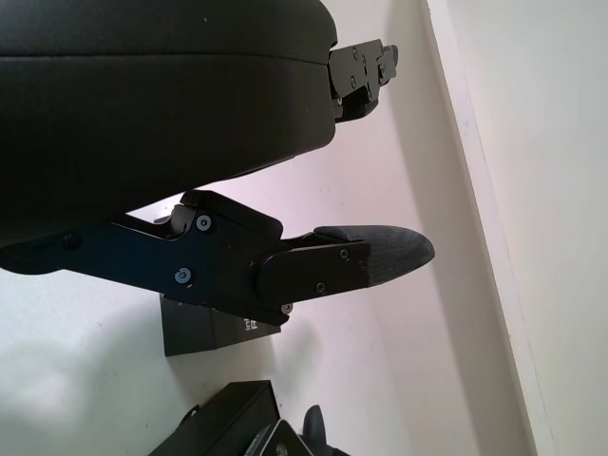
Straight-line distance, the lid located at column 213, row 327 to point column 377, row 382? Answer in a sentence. A string stretched from the lid located at column 213, row 327 to point column 377, row 382 would measure 33.9 centimetres.
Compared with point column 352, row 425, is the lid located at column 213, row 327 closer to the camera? Yes
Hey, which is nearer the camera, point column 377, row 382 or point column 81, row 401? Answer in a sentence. Of point column 377, row 382 and point column 81, row 401, the shallower in depth is point column 81, row 401.
